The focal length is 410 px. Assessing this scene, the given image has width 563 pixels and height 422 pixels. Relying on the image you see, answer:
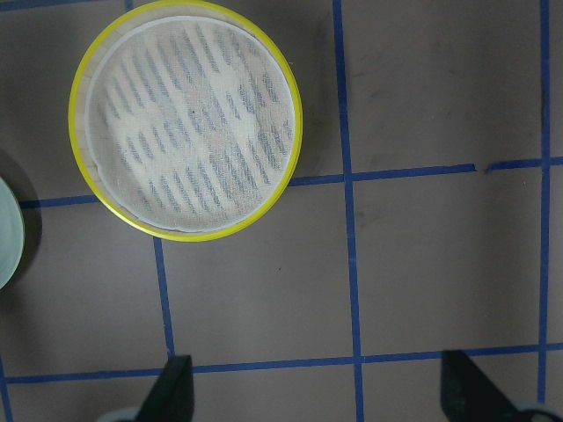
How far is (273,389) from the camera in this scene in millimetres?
543

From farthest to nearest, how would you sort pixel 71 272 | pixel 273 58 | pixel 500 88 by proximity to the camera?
pixel 71 272
pixel 500 88
pixel 273 58

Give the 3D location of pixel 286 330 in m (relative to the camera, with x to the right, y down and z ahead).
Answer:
(-0.001, 0.159, 0.529)

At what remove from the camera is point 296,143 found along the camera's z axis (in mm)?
372

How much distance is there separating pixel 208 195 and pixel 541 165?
0.397 metres

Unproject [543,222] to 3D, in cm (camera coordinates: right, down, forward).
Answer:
(31.6, 1.8, 49.9)

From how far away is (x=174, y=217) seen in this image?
419 mm

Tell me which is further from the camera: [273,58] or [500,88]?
[500,88]

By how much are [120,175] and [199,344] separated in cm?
25.1

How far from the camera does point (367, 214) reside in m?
0.504

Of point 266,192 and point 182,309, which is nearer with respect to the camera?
point 266,192

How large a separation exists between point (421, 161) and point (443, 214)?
0.234ft

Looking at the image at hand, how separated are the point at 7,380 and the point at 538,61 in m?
0.794

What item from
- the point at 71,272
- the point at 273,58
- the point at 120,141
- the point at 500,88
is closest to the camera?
the point at 273,58

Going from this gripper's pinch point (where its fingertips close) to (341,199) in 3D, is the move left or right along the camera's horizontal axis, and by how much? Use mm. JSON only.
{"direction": "right", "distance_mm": 57}

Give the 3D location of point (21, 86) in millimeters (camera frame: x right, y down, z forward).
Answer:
(-323, -149, 492)

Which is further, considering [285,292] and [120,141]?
[285,292]

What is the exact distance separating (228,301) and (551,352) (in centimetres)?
42.4

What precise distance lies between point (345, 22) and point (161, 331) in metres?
0.449

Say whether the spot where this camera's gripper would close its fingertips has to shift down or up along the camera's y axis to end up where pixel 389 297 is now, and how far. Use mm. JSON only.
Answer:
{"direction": "down", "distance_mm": 54}

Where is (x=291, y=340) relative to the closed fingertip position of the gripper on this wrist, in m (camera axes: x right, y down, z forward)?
(-0.005, 0.113, 0.372)

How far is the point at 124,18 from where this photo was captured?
361 millimetres

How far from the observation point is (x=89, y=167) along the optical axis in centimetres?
38.9

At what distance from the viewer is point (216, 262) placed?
51.8 cm

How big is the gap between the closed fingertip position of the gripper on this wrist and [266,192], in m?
0.269

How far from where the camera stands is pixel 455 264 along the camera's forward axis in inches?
20.09

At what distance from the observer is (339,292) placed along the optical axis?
1.705 feet
